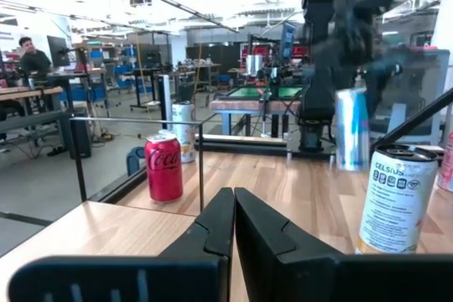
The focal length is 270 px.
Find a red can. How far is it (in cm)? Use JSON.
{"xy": [162, 147], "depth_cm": 48.2}
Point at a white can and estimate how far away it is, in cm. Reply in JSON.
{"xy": [404, 164], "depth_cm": 26.2}
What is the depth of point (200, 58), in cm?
475.0
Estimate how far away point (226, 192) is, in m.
0.100
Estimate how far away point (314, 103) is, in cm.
66.5
